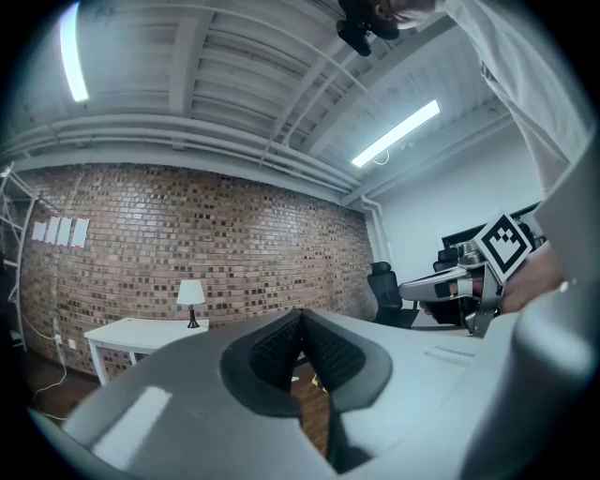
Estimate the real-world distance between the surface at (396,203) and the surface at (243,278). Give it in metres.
2.89
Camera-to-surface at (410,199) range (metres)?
2.17
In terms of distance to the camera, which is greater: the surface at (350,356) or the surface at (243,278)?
surface at (243,278)
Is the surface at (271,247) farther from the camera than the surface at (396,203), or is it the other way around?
surface at (396,203)
